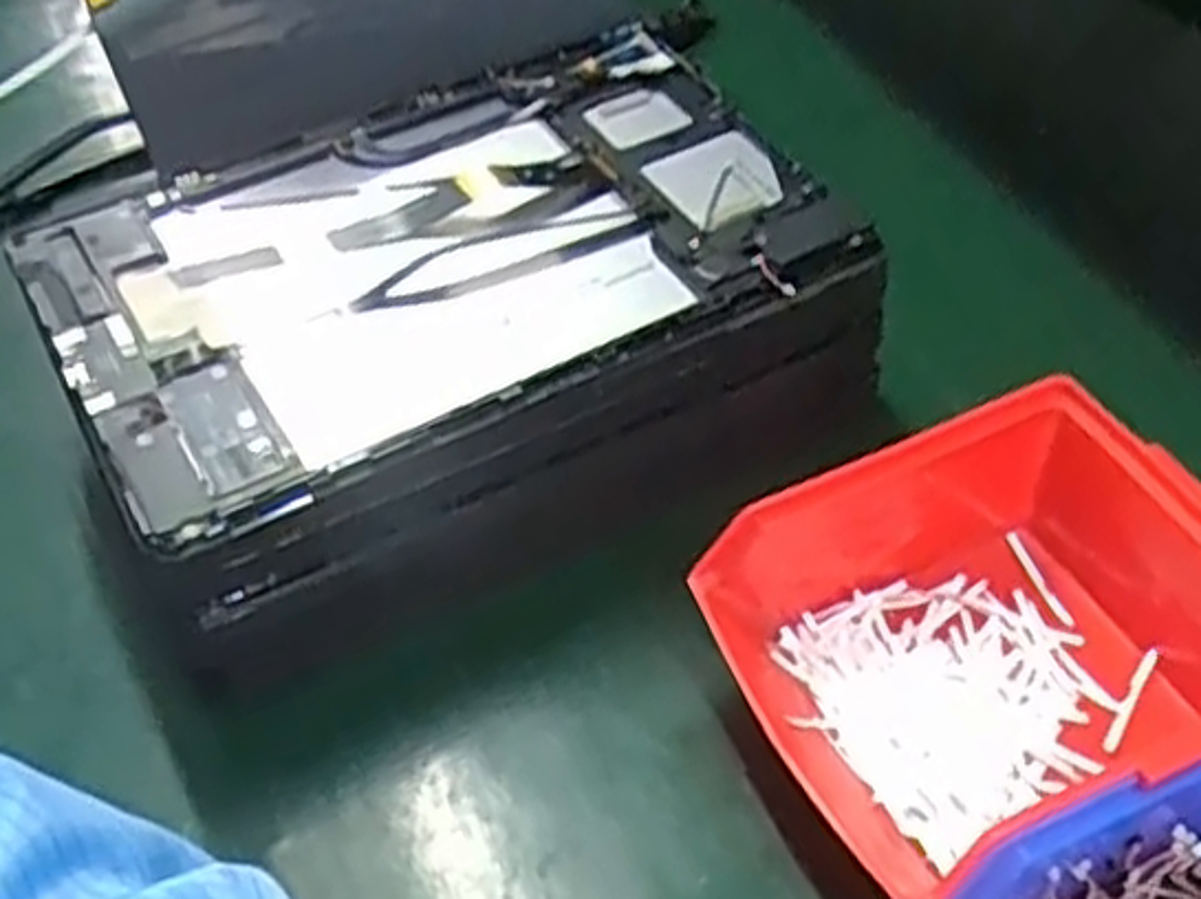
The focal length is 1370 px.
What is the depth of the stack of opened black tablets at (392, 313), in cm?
45.8
